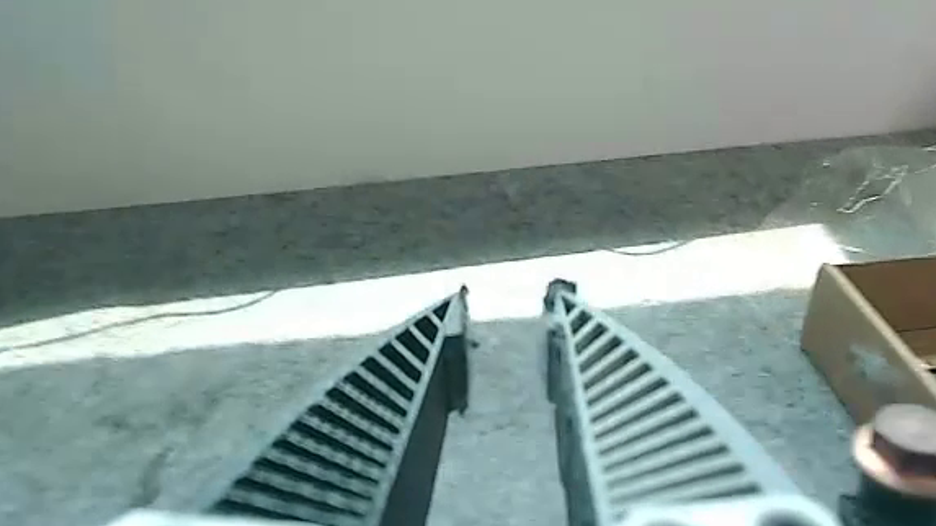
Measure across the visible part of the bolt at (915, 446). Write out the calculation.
Real size ≈ 1.4 cm
Edge pixels: (913, 476), (918, 405)
Size in pixels = √((918 − 913)² + (476 − 405)²) = 71 px
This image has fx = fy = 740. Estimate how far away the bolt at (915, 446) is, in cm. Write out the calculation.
Depth = focal length × real size / size in pixels = 740 × 1.4 / 71 = 14.6 cm
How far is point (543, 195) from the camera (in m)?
0.491
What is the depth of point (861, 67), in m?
0.544
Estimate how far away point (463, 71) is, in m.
0.477
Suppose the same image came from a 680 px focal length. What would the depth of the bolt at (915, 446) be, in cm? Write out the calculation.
Depth = focal length × real size / size in pixels = 680 × 1.4 / 71 = 13.4 cm
